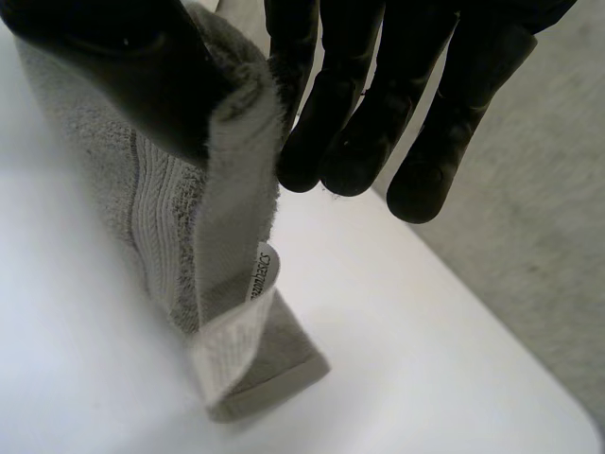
Is the surface at x=502, y=143 at less than 290 millimeters from the camera?
1. No 2. Yes
1.
What's the straight distance from the surface at x=400, y=345 over to the surface at x=36, y=165?
1. 462 millimeters 2. 312 millimeters 3. 211 millimeters
1.
Straight-line distance, the surface at x=502, y=143 to the surface at x=564, y=45?
1. 156 millimeters 2. 326 millimeters
1.
Now find how far the surface at x=36, y=311 is from the surface at x=386, y=219.
1. 568 millimeters 2. 380 millimeters
1.
Tell me the depth offset from the surface at x=22, y=132 to the surface at x=564, y=45.
1. 63 millimeters 2. 133 millimeters
2.
What distance is the surface at x=400, y=345 from the camera at?
1. 784 millimeters 2. 465 millimeters
2.
From this vantage point, how far off is the surface at x=36, y=165?
1. 388 millimeters 2. 185 millimeters
1.
Camera distance of the surface at x=36, y=311?
1. 591 millimeters 2. 283 millimeters
2.
